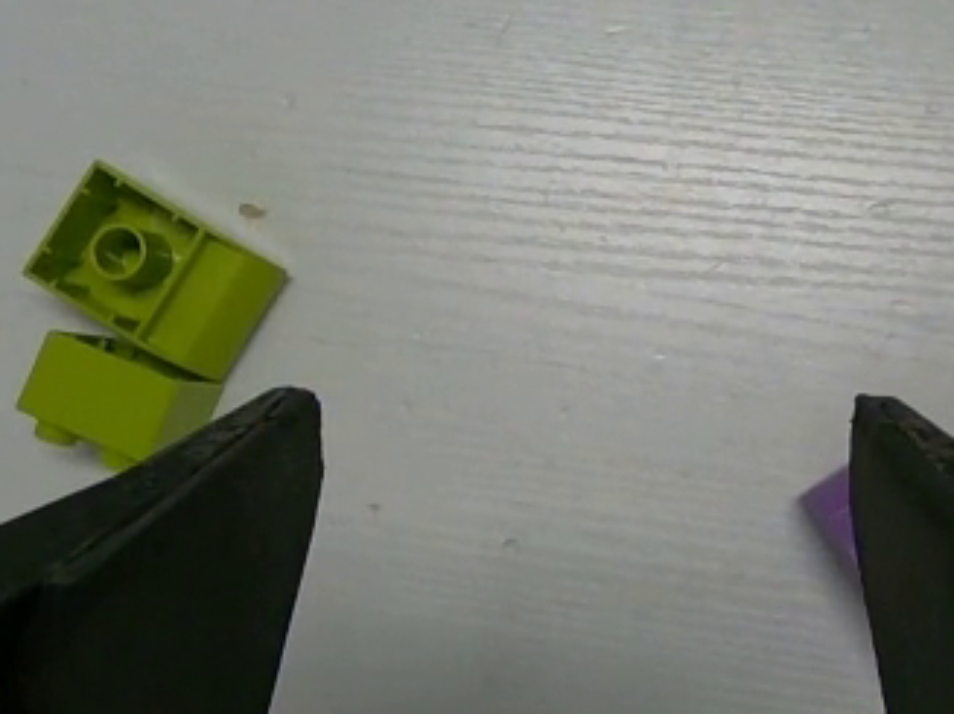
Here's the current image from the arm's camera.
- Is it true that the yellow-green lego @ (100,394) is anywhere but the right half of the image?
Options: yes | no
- yes
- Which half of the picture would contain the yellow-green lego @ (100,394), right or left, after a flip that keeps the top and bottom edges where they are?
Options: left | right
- right
